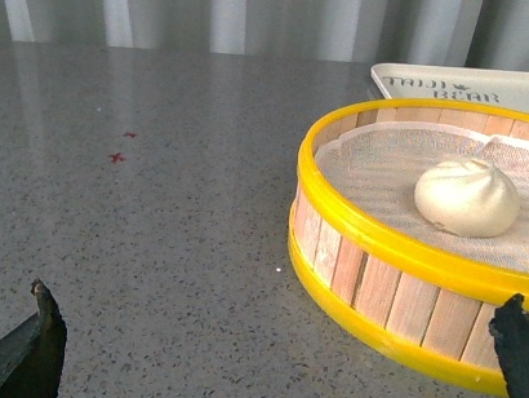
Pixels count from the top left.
Prompt: If someone wants the gripper to back off from the cream-white bun, which way, left or right, should they move it in the camera's view?
[A] left
[B] right
Response: A

Prompt: Suppose a robot must pull the cream-white bun, not push it, so it lines up with the image centre. Which side of the cream-white bun should the gripper hold, left or right?
[A] left
[B] right
Response: A

